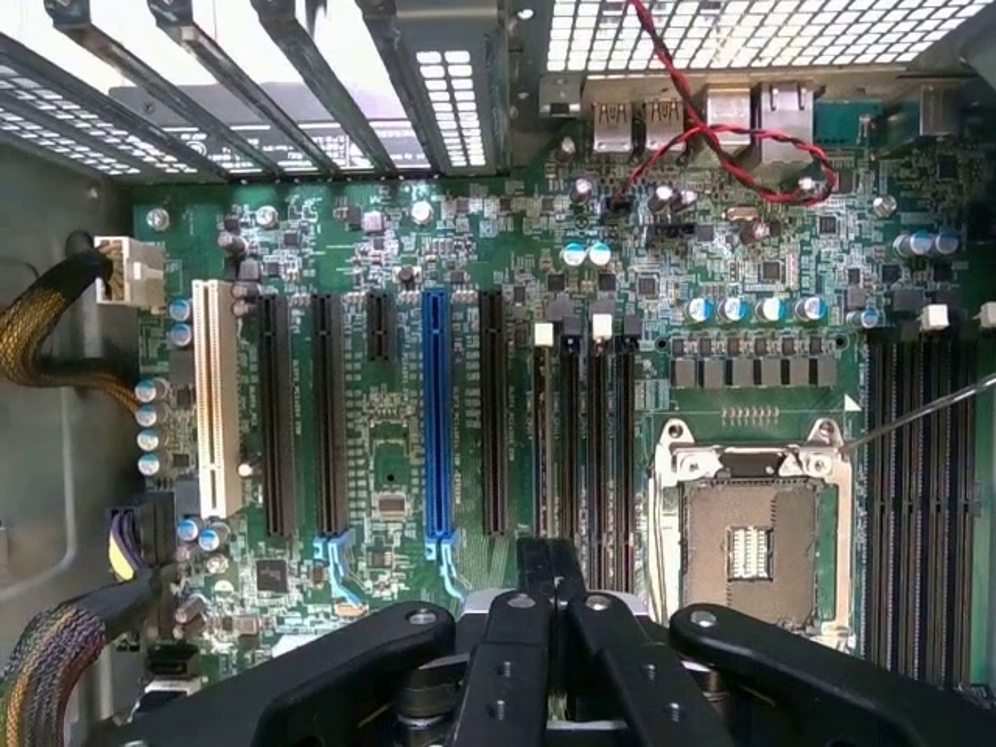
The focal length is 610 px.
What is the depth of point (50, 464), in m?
0.199
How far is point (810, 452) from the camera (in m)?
0.224
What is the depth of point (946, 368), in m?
0.224
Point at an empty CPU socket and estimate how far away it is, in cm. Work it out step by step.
Pixel: (747, 539)
Edges: (687, 554), (813, 554)
Apparent size = 813 − 687 = 126 px
Real size ≈ 4.7 cm
Depth = focal length × real size ÷ apparent size = 610 × 4.7 ÷ 126 = 22.8 cm
